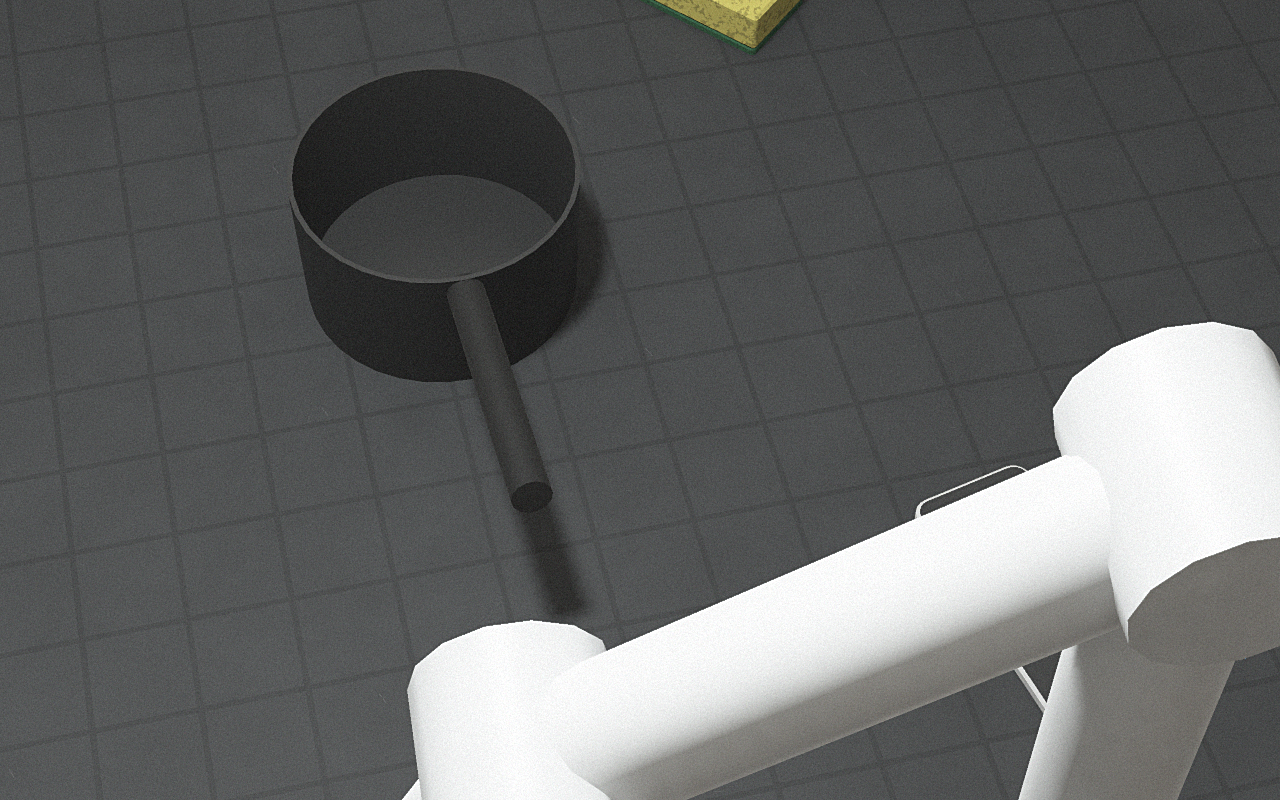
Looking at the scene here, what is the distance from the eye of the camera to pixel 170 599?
4.066ft

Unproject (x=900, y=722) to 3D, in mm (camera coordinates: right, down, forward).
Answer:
(139, 172, 1202)

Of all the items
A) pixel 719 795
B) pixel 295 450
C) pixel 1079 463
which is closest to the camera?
pixel 1079 463

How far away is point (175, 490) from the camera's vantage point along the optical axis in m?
1.28

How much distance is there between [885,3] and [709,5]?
129mm

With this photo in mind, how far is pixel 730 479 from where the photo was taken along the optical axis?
4.246ft

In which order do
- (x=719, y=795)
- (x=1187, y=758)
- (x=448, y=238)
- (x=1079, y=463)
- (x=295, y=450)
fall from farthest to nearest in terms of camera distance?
(x=448, y=238) → (x=295, y=450) → (x=719, y=795) → (x=1187, y=758) → (x=1079, y=463)

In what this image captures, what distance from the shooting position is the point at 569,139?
1321 mm

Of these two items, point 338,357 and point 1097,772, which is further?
point 338,357

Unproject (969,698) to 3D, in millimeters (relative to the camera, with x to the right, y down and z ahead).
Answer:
(177, 161, 1212)

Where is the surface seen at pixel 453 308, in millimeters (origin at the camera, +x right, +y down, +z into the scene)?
(-103, -51, 1249)

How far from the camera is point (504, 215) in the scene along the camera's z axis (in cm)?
140.6

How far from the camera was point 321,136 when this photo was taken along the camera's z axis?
1.34 m

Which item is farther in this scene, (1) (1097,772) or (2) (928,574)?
(1) (1097,772)

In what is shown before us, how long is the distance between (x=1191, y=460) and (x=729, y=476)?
76.8 centimetres

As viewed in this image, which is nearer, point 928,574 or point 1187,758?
point 928,574

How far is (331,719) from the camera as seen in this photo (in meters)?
1.20

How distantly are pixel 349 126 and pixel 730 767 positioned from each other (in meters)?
0.84

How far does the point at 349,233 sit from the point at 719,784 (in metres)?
0.84

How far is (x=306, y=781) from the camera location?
3.854ft

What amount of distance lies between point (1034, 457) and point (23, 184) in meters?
0.65

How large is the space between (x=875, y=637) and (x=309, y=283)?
0.82 meters

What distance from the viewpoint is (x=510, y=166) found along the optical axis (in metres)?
1.40
